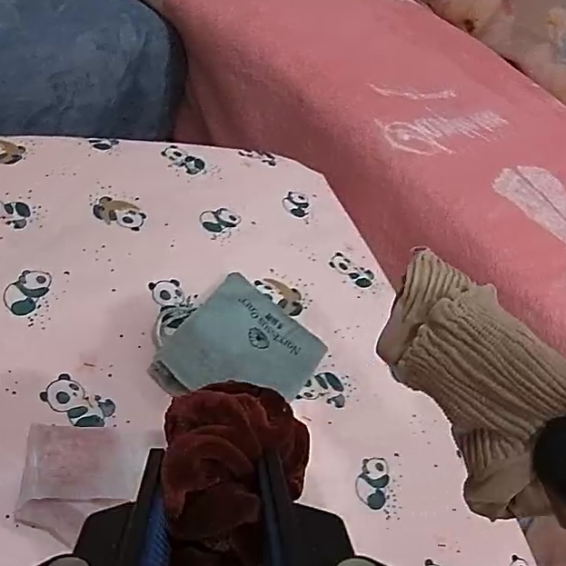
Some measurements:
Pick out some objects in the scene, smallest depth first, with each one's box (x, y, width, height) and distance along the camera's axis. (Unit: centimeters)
1. clear plastic packet: [14, 423, 150, 126], 23.4 cm
2. teal pouch: [150, 273, 176, 128], 32.0 cm

